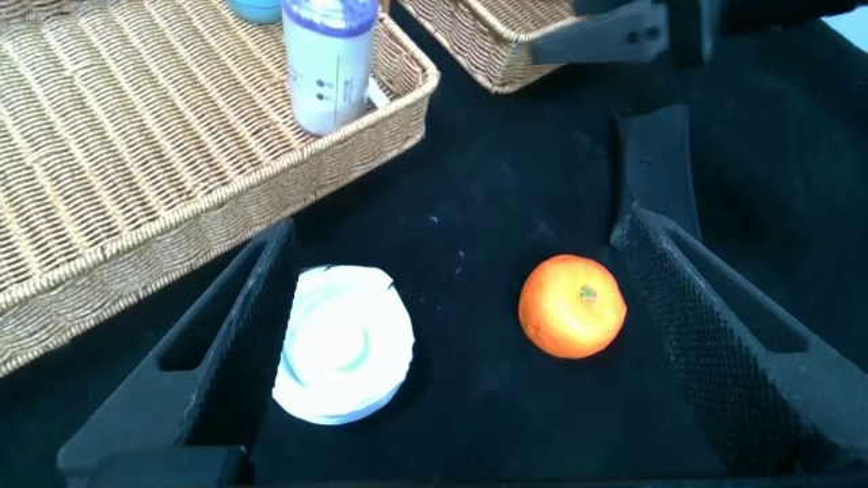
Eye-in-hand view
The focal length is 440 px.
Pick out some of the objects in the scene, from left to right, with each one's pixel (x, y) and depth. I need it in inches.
wicker basket: [143, 143]; 13.7 in
white plastic bottle: [328, 42]; 11.4 in
white plastic lid: [347, 349]; 11.2 in
wicker basket: [491, 39]; 16.4 in

